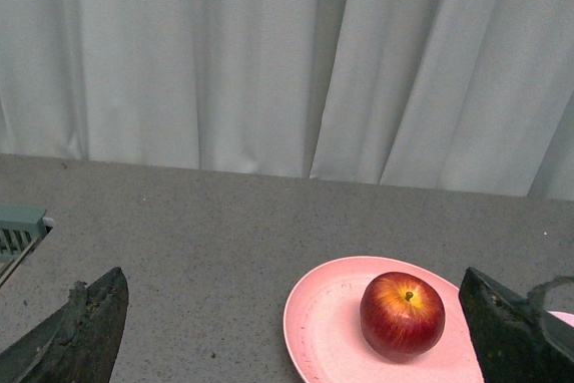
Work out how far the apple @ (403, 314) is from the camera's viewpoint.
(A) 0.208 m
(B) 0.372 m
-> B
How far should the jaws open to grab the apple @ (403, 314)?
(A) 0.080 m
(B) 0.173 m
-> A
